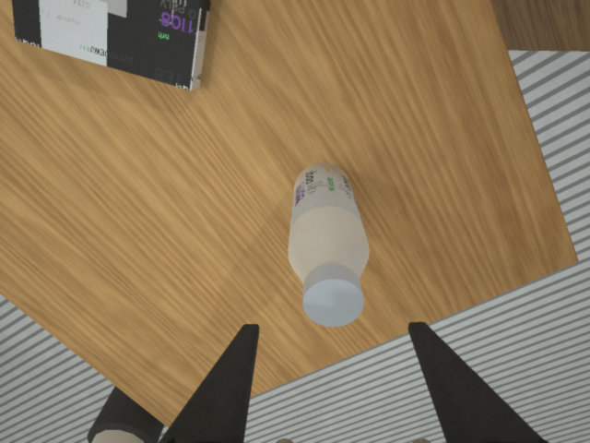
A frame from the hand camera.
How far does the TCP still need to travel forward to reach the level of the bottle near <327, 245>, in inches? roughly 1.9in
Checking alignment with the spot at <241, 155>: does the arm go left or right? left
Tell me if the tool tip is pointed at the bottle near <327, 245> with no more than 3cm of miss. yes
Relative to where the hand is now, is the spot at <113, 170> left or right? left
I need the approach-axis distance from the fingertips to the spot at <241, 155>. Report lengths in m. roughly 0.172m
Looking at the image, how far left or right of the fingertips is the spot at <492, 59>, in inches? 4.9in to the right
